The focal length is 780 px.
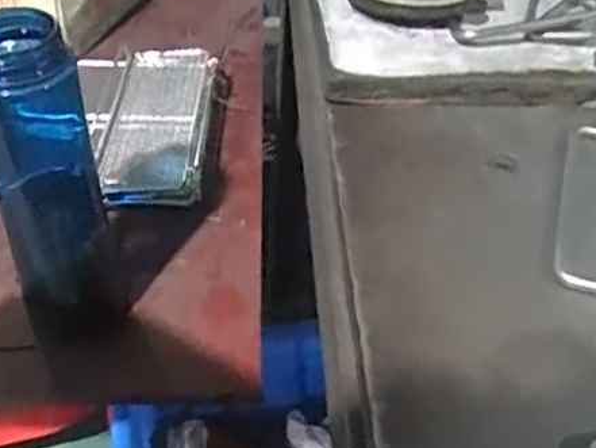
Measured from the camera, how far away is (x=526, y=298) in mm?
329

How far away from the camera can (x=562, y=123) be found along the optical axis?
421 millimetres

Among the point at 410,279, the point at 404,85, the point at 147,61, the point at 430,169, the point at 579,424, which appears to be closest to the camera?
the point at 579,424

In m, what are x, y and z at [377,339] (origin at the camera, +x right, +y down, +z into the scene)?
(0.031, 0.045, 0.309)

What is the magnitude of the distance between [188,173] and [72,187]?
149mm

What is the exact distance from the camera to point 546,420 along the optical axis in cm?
28.2

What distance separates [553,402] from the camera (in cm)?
28.8

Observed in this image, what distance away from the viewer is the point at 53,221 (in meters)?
0.581

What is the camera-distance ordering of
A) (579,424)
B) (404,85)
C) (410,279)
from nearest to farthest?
(579,424) → (410,279) → (404,85)

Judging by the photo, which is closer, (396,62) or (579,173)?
(579,173)

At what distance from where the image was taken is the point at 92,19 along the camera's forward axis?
3.017 ft

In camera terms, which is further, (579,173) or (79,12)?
(79,12)

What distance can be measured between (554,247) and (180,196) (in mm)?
425

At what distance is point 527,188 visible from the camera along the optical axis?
0.376 m

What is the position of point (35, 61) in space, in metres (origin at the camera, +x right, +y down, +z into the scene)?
(-0.158, -0.098, 0.469)

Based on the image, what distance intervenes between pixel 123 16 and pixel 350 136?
2.231ft

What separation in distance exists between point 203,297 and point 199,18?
472 mm

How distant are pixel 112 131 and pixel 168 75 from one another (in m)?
0.103

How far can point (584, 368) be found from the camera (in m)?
0.302

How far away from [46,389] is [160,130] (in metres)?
0.290

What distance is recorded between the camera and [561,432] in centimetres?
27.8

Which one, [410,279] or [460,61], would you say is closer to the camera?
[410,279]

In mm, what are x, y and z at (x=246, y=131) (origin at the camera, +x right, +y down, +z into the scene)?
(-55, -98, 836)
